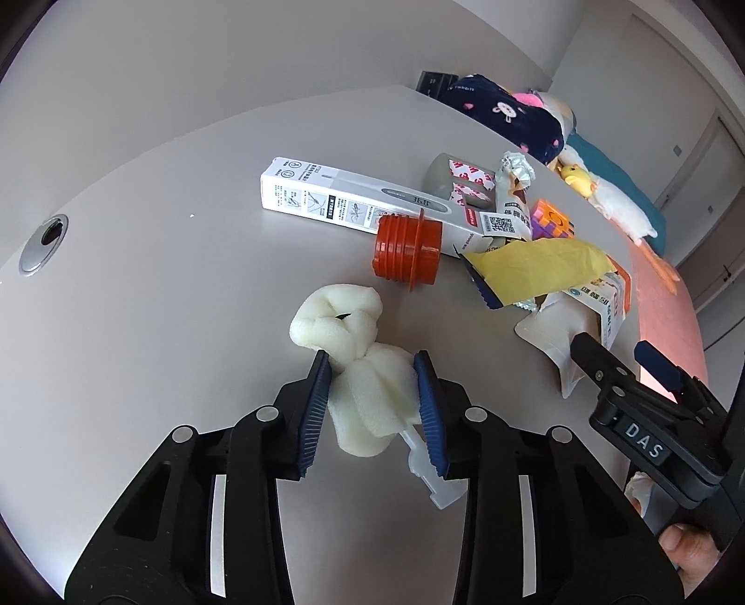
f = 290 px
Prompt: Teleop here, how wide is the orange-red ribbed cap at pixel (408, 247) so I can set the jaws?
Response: roughly 32 mm

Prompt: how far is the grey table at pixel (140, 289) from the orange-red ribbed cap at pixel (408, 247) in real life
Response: roughly 148 mm

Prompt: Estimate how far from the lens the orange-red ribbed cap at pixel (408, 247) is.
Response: roughly 133 mm

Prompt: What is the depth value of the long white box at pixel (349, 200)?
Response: roughly 162 mm

